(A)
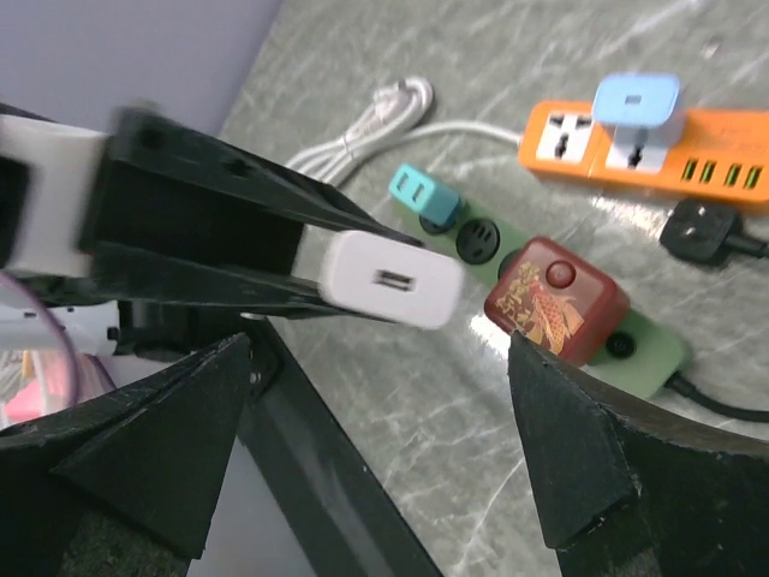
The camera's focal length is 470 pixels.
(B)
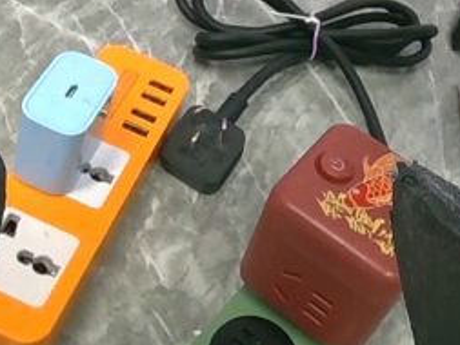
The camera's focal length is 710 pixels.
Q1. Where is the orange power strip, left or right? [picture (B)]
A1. left

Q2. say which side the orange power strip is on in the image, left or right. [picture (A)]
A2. right

